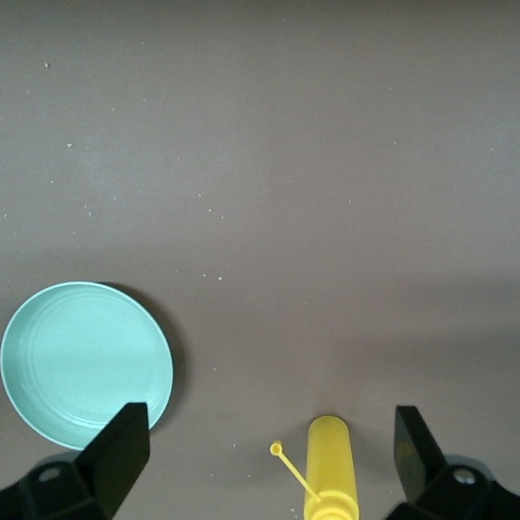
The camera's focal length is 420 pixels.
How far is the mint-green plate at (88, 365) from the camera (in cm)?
49.0
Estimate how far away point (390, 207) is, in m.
0.457
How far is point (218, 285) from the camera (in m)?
0.477
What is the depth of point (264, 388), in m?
0.490
